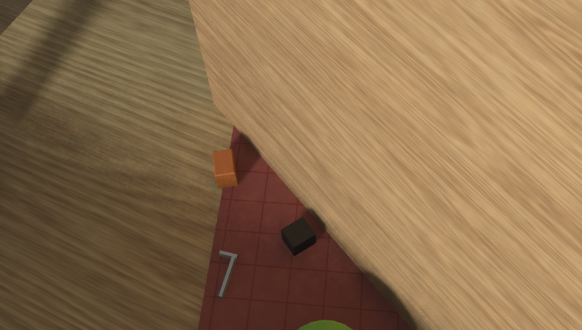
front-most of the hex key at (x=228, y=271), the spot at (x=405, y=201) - the spot at (x=405, y=201)
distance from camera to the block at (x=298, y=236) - 0.627 metres
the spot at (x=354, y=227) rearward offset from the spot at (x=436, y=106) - 0.231 metres
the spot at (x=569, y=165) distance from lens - 0.277 metres
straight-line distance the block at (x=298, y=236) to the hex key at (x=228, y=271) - 0.079 metres
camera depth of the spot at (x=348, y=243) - 0.616 metres
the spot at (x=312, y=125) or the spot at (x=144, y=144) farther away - the spot at (x=144, y=144)
